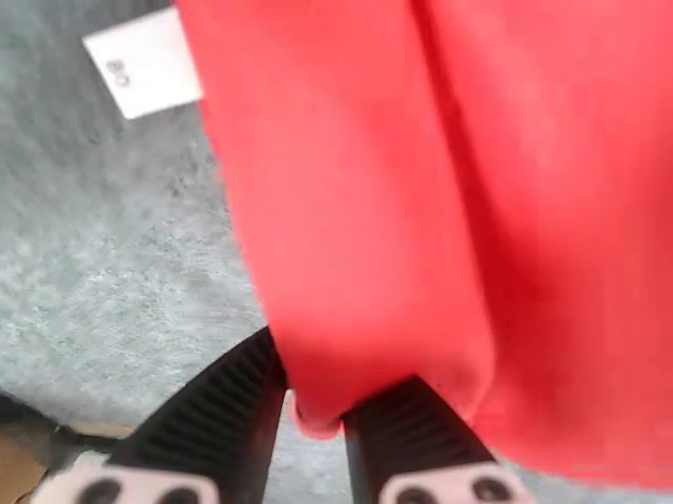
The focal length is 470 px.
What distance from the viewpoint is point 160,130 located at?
0.129 m

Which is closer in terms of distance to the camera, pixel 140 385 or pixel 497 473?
pixel 497 473

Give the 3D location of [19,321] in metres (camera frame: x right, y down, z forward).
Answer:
(-0.129, 0.027, 0.188)

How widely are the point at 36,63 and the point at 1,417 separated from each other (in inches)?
7.80

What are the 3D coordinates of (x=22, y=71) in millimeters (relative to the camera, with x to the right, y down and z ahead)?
(-84, -47, 122)

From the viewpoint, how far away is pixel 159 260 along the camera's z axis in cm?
16.0

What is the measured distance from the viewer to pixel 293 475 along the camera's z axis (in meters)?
0.243

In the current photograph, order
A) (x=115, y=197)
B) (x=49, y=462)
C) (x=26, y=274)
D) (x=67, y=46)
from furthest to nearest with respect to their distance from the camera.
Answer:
(x=49, y=462)
(x=26, y=274)
(x=115, y=197)
(x=67, y=46)

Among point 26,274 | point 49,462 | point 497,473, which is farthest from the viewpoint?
point 49,462

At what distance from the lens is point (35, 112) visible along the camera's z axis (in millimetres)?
130

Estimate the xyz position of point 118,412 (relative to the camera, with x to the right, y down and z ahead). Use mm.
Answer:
(-106, 75, 222)

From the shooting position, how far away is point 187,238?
15.3 centimetres

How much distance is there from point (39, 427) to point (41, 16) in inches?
8.21

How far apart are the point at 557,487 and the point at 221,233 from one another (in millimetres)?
194

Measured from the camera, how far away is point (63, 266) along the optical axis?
6.55 inches

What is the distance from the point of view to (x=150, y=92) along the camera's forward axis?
0.123 m

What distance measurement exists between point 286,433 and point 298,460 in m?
0.024

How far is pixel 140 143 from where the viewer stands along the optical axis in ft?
0.435

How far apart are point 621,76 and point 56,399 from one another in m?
0.252

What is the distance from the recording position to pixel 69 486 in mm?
73

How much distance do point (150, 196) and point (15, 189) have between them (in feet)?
0.144

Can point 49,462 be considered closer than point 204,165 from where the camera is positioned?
No

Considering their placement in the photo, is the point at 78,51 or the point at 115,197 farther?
the point at 115,197
